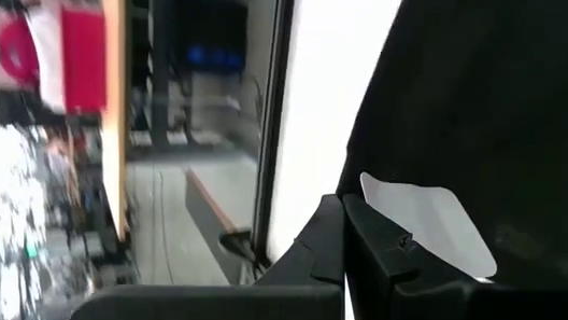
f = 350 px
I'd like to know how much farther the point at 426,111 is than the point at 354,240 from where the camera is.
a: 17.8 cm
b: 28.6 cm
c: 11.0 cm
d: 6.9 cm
a: 17.8 cm
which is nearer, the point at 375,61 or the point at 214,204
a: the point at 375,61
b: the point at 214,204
a: the point at 375,61
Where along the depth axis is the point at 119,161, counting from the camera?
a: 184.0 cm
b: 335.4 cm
a: 184.0 cm
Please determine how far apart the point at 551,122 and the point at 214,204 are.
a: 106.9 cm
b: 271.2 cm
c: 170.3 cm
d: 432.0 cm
b: 271.2 cm
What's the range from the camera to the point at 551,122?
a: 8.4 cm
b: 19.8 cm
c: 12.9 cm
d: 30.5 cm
b: 19.8 cm
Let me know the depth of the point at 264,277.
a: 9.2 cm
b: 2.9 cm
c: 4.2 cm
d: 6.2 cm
d: 6.2 cm
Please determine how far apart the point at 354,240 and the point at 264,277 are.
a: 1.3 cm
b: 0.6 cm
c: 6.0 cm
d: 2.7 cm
d: 2.7 cm
